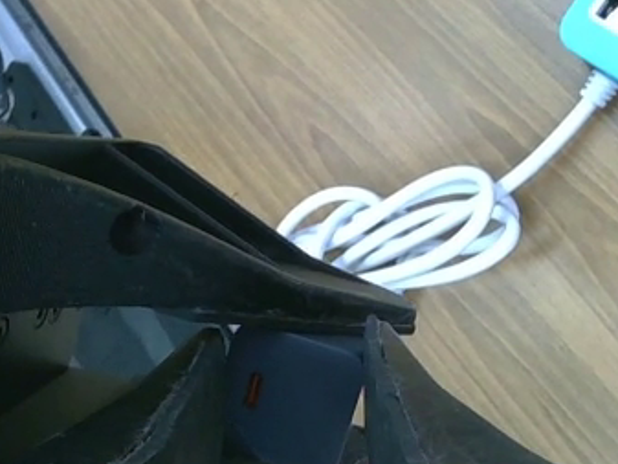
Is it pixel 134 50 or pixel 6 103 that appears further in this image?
pixel 6 103

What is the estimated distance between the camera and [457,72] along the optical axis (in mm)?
346

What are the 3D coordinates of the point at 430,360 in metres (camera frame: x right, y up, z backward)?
(0.061, -0.065, -0.364)

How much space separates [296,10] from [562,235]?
18.9cm

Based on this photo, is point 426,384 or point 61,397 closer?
point 426,384

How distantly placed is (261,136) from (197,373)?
316mm

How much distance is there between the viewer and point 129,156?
16.5 cm

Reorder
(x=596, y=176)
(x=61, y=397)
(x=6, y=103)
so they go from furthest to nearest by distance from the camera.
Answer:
1. (x=6, y=103)
2. (x=596, y=176)
3. (x=61, y=397)

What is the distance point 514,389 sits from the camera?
0.338 m

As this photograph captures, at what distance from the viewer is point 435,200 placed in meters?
0.344

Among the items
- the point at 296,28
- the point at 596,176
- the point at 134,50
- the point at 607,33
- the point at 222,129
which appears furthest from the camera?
the point at 134,50

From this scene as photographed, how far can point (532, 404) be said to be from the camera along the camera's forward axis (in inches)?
13.14

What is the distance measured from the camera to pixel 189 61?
1.476 ft

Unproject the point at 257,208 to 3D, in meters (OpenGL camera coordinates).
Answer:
(-0.030, 0.014, -0.424)

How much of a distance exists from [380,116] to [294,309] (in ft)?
0.787

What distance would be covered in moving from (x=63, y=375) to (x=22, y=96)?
1.368 ft

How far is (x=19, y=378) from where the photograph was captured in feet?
0.503

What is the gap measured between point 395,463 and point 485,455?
10mm

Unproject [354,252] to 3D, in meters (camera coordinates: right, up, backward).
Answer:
(0.022, -0.010, -0.355)

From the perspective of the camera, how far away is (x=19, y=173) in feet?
0.332

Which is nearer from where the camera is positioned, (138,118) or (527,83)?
(527,83)

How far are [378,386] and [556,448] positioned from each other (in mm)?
252

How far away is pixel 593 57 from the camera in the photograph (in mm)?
281
